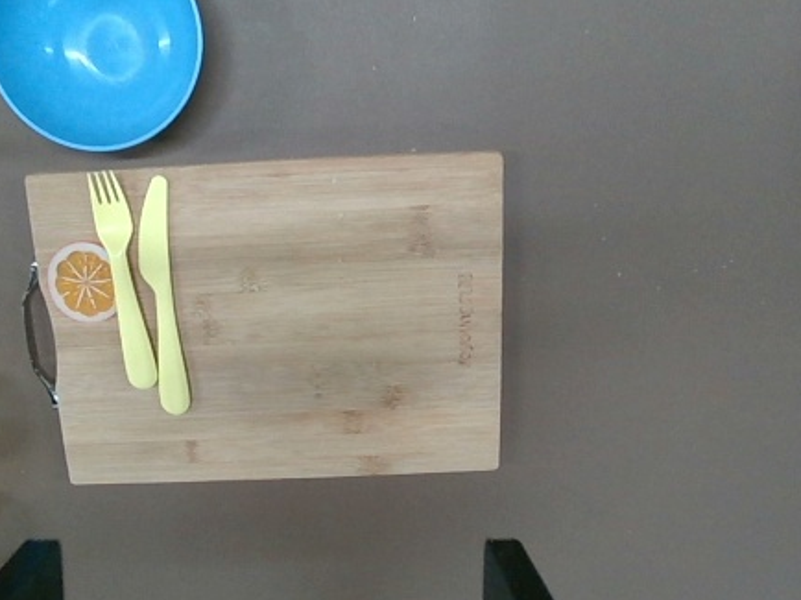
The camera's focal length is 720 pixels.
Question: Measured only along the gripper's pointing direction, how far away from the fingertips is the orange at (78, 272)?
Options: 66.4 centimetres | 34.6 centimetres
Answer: 34.6 centimetres

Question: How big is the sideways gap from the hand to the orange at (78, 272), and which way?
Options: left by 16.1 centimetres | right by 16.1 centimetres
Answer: left by 16.1 centimetres

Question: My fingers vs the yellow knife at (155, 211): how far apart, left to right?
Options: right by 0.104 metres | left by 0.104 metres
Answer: left by 0.104 metres

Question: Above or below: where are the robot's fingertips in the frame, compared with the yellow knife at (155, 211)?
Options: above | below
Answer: below

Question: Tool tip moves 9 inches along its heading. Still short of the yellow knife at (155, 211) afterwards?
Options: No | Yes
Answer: Yes

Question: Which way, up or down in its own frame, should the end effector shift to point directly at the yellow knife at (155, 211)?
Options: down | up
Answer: up

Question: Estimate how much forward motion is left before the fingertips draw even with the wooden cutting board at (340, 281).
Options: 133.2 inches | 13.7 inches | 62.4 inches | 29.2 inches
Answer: 13.7 inches

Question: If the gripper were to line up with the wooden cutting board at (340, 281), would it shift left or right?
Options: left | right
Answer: right

